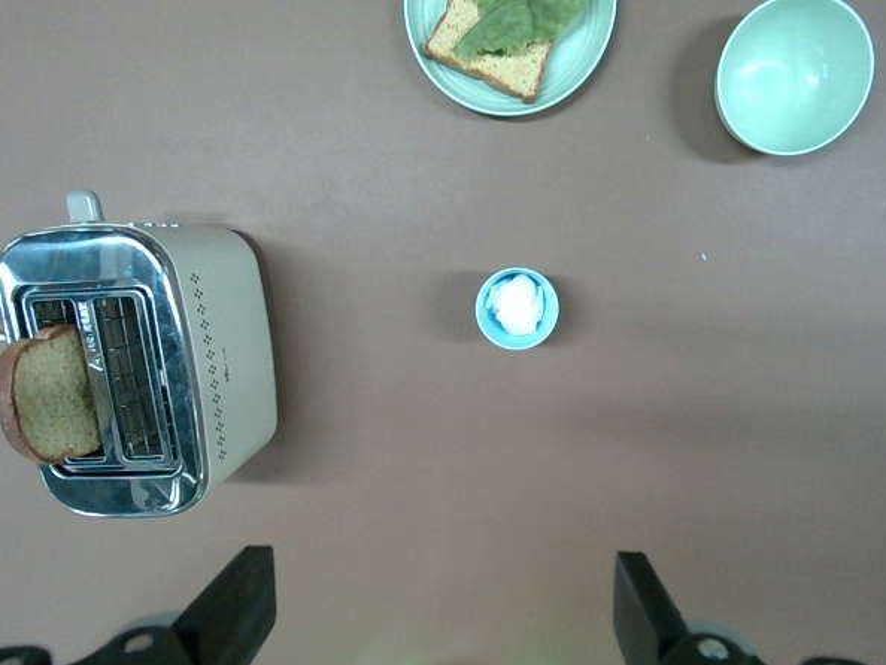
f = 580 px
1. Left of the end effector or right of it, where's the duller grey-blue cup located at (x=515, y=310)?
Right.
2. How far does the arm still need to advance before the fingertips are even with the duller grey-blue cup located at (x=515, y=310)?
About 43.8 cm.
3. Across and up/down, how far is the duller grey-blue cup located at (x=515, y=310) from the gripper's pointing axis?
Right: 4.4 cm; up: 7.9 cm.
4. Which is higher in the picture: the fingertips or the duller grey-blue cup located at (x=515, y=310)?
The duller grey-blue cup located at (x=515, y=310).
